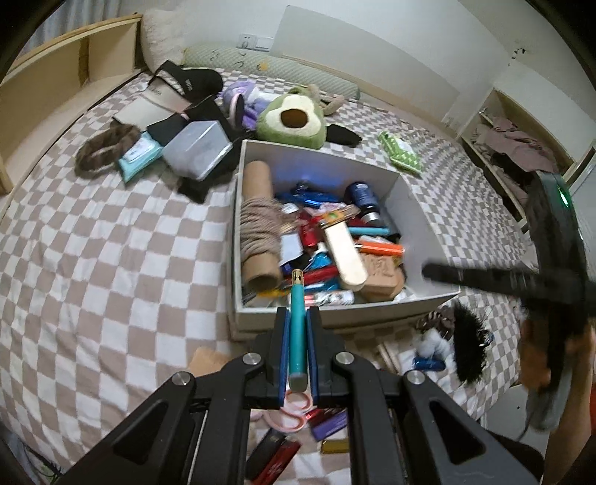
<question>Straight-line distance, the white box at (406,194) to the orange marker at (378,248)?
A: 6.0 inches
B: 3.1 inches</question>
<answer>A</answer>
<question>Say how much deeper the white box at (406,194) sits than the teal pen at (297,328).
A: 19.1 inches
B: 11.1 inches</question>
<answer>B</answer>
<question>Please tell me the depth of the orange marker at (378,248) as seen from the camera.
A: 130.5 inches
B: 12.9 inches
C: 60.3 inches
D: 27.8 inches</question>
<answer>B</answer>
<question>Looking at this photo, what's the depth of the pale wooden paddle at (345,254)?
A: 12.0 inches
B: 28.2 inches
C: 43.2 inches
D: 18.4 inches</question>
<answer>A</answer>
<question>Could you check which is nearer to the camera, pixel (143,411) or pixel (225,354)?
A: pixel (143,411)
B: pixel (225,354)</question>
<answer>A</answer>
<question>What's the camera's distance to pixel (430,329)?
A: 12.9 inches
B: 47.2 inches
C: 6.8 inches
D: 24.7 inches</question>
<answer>A</answer>
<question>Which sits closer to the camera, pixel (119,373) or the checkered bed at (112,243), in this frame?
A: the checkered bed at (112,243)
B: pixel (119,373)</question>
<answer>B</answer>
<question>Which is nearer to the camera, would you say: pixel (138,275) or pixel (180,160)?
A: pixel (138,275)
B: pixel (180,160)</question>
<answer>A</answer>
